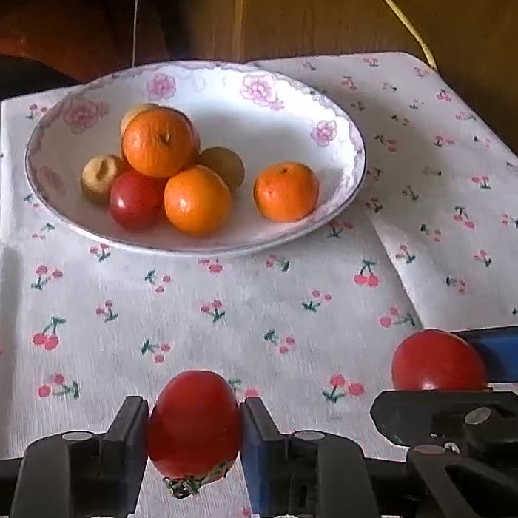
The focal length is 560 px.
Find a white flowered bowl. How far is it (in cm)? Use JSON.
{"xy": [318, 118], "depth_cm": 31.4}
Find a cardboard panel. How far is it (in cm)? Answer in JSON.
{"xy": [428, 27], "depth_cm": 41.7}
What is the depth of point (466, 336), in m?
0.169
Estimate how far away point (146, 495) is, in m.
0.190
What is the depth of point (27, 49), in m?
0.415
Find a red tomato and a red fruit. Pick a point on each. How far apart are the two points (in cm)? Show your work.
Red tomato: pixel (192, 425), depth ≈ 13.5 cm
Red fruit: pixel (136, 198), depth ≈ 26.0 cm
Offset across the image ≈ 8.0 cm
Depth offset = 26.0 − 13.5 = 12.5 cm
Straight-line distance = √(offset across the image² + depth offset²) = √(8.0² + 12.5²) = 14.8 cm
